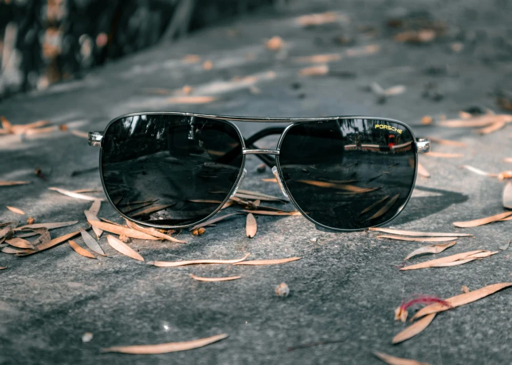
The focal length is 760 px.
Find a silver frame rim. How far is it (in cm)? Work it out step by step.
Position in the image: (183, 226)
Opposite edges: (101, 178), (243, 172)
Apparent size = sqrt((243 - 101)**2 + (178 - 172)**2) = 142 px
True size ~ 6.1 cm
Depth = focal length * true size / apparent size = 760 * 6.1 / 142 = 32.6 cm
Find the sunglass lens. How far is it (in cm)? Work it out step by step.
Position in the image: (170, 167)
Opposite edges: (102, 171), (242, 163)
Apparent size = sqrt((242 - 102)**2 + (171 - 163)**2) = 140 px
True size ~ 6.0 cm
Depth = focal length * true size / apparent size = 760 * 6.0 / 140 = 32.6 cm
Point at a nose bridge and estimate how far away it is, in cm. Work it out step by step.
Position in the image: (260, 151)
Opposite edges: (242, 151), (278, 152)
Apparent size = sqrt((278 - 242)**2 + (152 - 151)**2) = 36 px
True size ~ 1.5 cm
Depth = focal length * true size / apparent size = 760 * 1.5 / 36 = 31.7 cm
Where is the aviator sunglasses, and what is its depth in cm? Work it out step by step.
Position in the image: (216, 163)
Opposite edges: (99, 163), (416, 169)
Apparent size = sqrt((416 - 99)**2 + (169 - 163)**2) = 317 px
True size ~ 13.5 cm
Depth = focal length * true size / apparent size = 760 * 13.5 / 317 = 32.4 cm
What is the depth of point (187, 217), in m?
0.321
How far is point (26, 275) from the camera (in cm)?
29.0
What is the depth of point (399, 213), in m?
0.327
